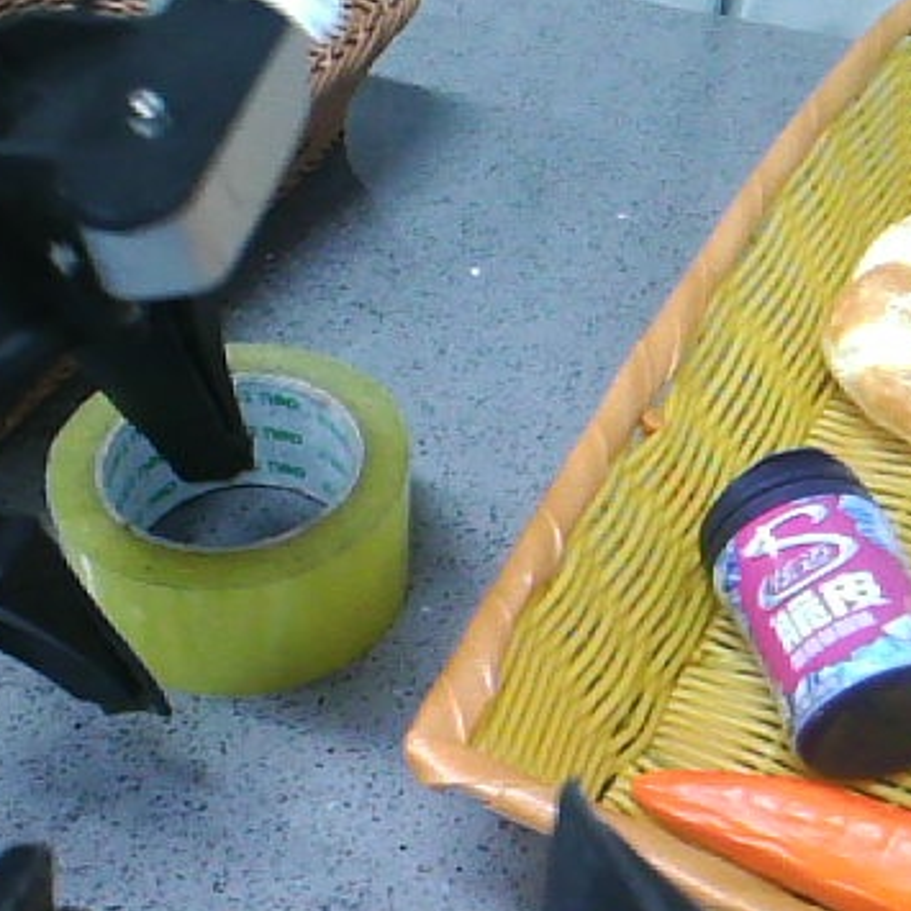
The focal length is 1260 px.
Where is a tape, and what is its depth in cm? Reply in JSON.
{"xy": [275, 612], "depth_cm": 35.6}
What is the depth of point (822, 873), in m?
0.293
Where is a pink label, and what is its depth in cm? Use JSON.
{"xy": [822, 583], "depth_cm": 32.3}
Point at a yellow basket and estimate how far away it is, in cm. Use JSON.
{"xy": [601, 668], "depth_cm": 33.4}
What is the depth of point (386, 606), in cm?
38.6
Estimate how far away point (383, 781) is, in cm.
35.6
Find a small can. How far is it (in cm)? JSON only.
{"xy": [873, 686], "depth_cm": 30.3}
